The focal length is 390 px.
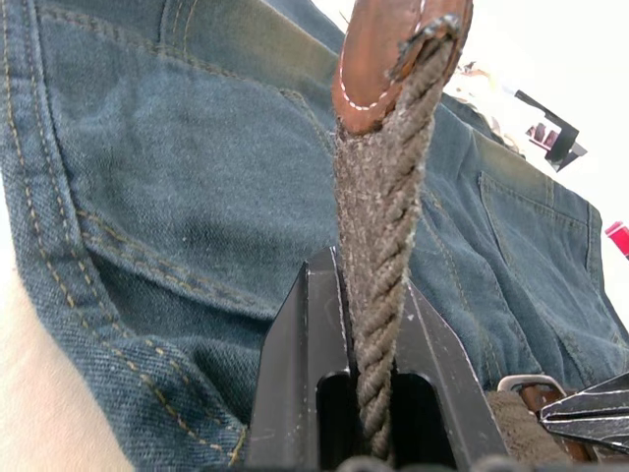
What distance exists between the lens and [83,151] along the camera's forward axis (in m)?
0.123

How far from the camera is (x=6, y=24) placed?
0.140 meters

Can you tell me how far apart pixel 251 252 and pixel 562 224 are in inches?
14.51

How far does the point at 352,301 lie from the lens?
2.56 inches

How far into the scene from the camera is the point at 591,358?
24.8cm

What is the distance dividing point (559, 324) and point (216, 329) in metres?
0.242

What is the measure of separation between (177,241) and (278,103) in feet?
0.420

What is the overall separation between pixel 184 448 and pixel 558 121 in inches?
43.95

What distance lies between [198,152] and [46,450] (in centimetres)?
11.1

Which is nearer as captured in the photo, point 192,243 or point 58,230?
point 58,230

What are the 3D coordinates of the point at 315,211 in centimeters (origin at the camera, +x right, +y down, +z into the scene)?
(0.0, -1.0, 18.0)

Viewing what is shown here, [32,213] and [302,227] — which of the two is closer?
[32,213]

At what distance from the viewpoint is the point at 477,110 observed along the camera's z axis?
0.490 metres

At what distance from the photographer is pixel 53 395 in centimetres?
8.7

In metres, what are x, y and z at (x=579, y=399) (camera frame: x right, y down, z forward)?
(0.113, 0.071, 0.163)

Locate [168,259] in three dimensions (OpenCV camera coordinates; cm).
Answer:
(-4.5, 0.8, 11.7)

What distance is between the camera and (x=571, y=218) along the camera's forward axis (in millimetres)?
394

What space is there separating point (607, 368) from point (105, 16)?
1.156 feet

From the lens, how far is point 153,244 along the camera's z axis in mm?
118

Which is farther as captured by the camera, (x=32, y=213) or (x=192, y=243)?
(x=192, y=243)

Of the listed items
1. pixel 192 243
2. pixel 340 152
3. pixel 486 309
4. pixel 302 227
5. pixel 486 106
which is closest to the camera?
pixel 340 152

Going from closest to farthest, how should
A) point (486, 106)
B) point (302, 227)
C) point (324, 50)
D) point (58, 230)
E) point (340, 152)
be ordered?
point (340, 152) < point (58, 230) < point (302, 227) < point (324, 50) < point (486, 106)

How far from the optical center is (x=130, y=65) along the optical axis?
0.545ft
